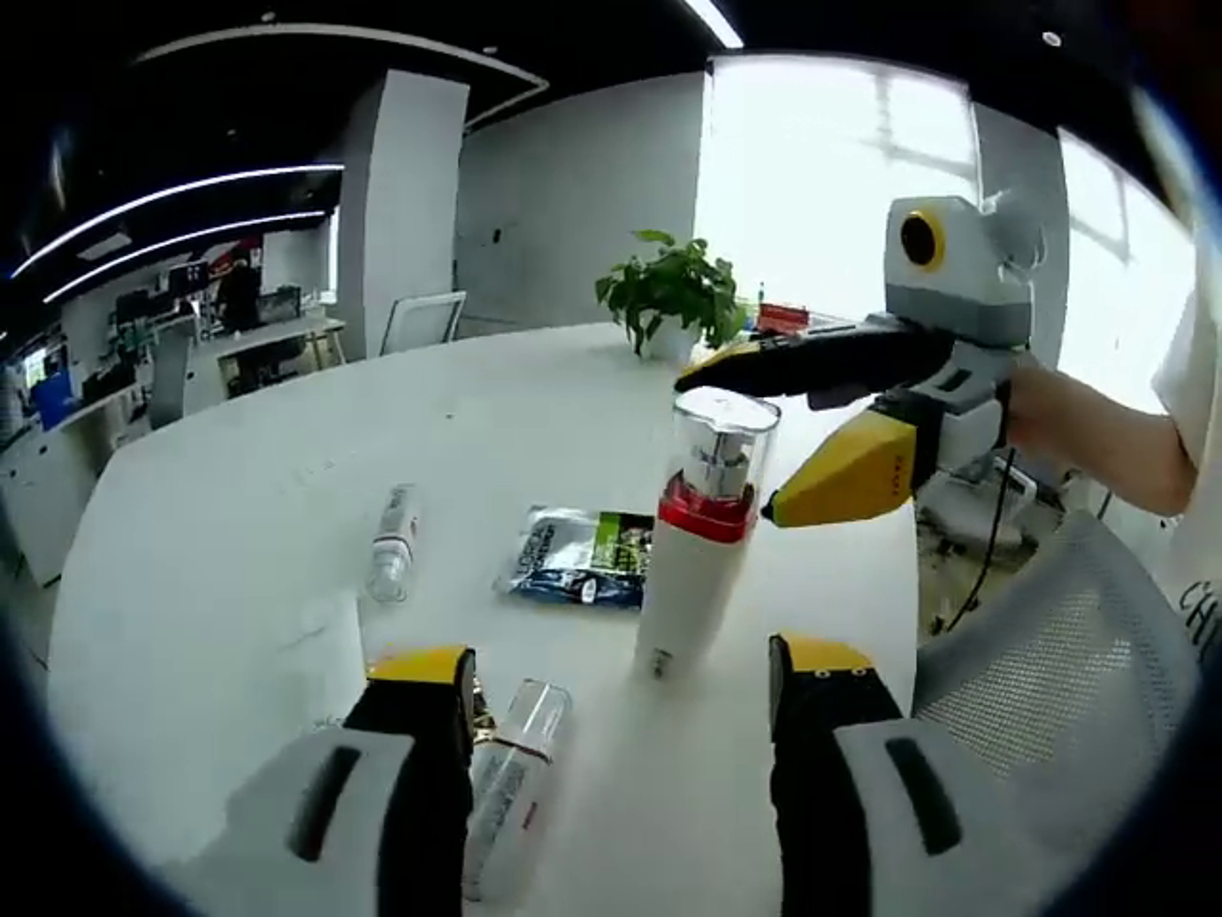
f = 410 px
Find the true width of the tall white bottle at pixel x=692, y=554.
(1) 3.9 centimeters (2) 6.8 centimeters (3) 2.3 centimeters (4) 11.8 centimeters
Answer: 1
how far is it the tall white bottle at pixel x=692, y=554 to the potted plant at pixel x=669, y=291
(1) 84.4 centimeters (2) 44.6 centimeters
Answer: 1
Is the small bottle at pixel x=392, y=541 or the potted plant at pixel x=669, y=291 the nearer one?
(1) the small bottle (2) the potted plant
Answer: 1
Quick check: how far is the sachet at pixel x=579, y=554 from the small bottle at pixel x=392, y=541?
(1) 4.4 centimeters (2) 26.2 centimeters (3) 8.0 centimeters (4) 14.4 centimeters
Answer: 4
